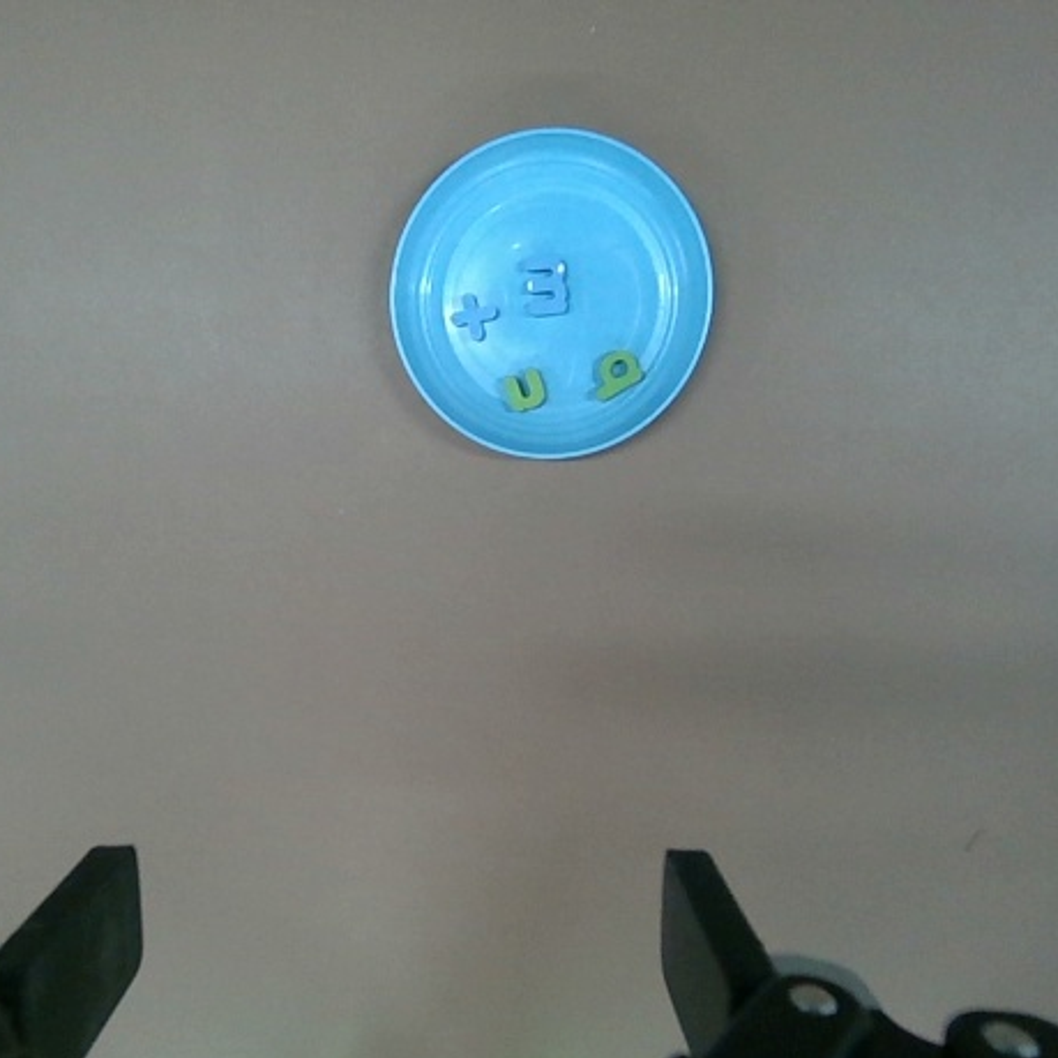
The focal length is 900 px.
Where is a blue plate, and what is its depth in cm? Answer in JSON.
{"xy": [635, 231], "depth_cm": 55.8}
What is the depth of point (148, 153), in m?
0.575
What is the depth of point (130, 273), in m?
0.589
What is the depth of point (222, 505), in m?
0.612
